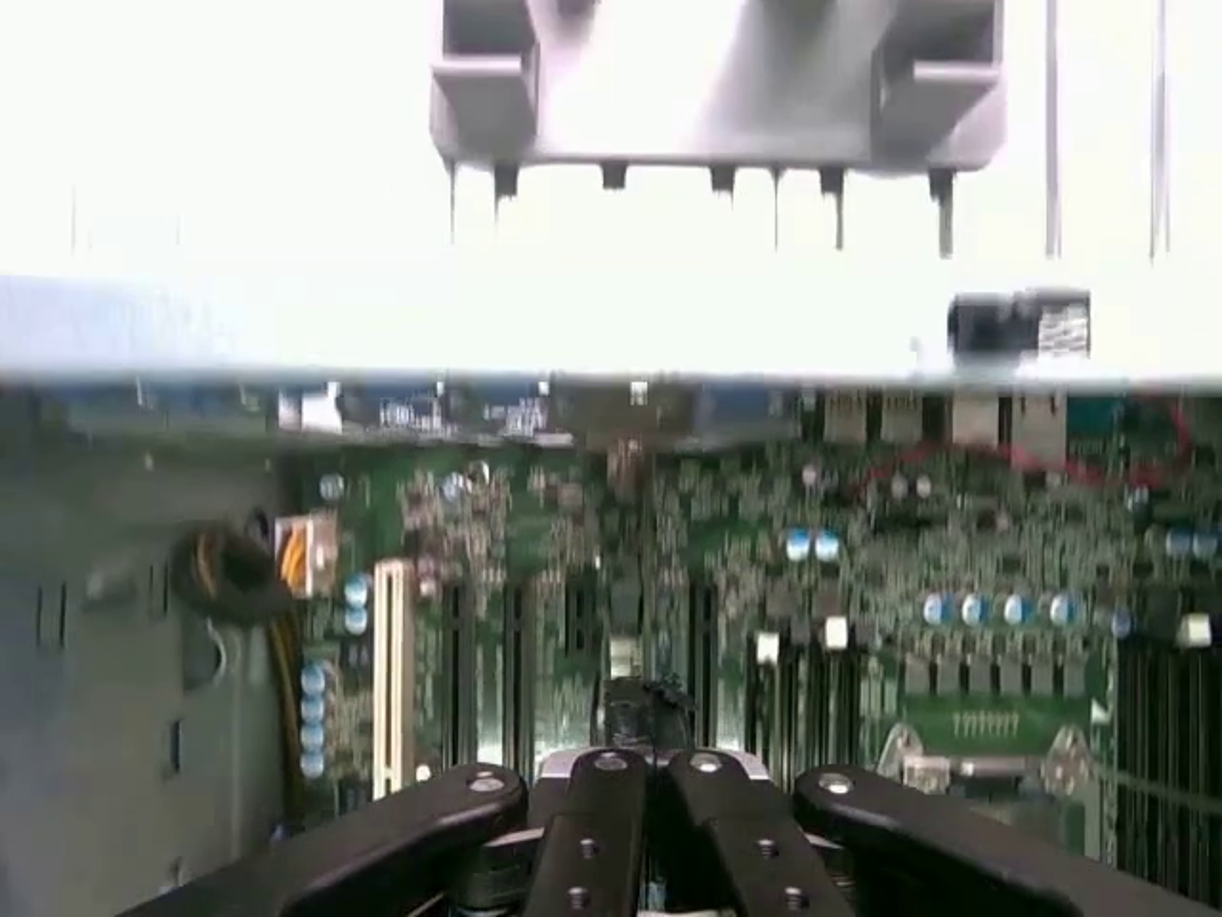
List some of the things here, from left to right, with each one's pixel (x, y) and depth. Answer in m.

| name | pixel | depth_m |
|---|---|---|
| blue capacitor | [312, 679] | 0.248 |
| blue capacitor | [312, 709] | 0.248 |
| blue capacitor | [312, 738] | 0.247 |
| blue capacitor | [314, 765] | 0.248 |
| blue capacitor | [356, 618] | 0.248 |
| blue capacitor | [356, 591] | 0.249 |
| beige connector slot | [394, 614] | 0.244 |
| black memory slot | [457, 621] | 0.252 |
| black memory slot | [520, 658] | 0.252 |
| black memory slot | [701, 621] | 0.251 |
| blue capacitor | [797, 541] | 0.249 |
| blue capacitor | [827, 545] | 0.247 |
| green circuit board | [888, 593] | 0.251 |
| gray plastic bracket | [890, 85] | 0.248 |
| blue capacitor | [934, 608] | 0.244 |
| blue capacitor | [972, 612] | 0.244 |
| blue capacitor | [1016, 610] | 0.242 |
| blue capacitor | [1062, 610] | 0.242 |
| red wire | [1148, 474] | 0.250 |
| blue capacitor | [1179, 543] | 0.247 |

